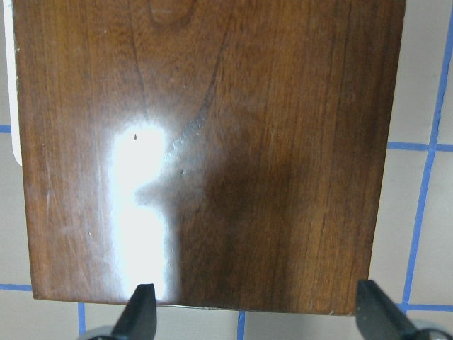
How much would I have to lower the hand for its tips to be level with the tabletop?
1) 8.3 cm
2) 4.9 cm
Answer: 1
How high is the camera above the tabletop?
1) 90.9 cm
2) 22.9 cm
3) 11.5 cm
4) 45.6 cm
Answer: 2
